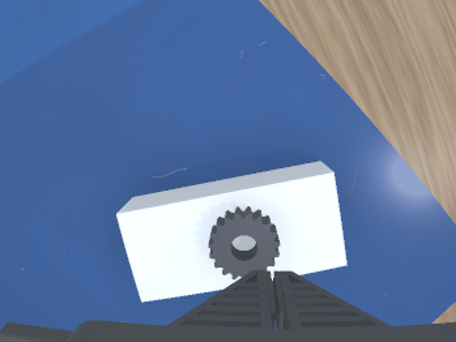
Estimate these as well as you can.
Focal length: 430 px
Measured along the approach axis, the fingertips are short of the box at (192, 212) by 8.5 centimetres.
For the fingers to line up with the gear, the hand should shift 1.0 centimetres left.
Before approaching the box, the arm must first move 3.7 centimetres left and 0.1 centimetres up.
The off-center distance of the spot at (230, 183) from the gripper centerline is 1.8 centimetres left.
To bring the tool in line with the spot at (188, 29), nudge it left.
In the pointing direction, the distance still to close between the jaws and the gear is 7.4 centimetres.
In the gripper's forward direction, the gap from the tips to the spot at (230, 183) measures 10.9 centimetres.
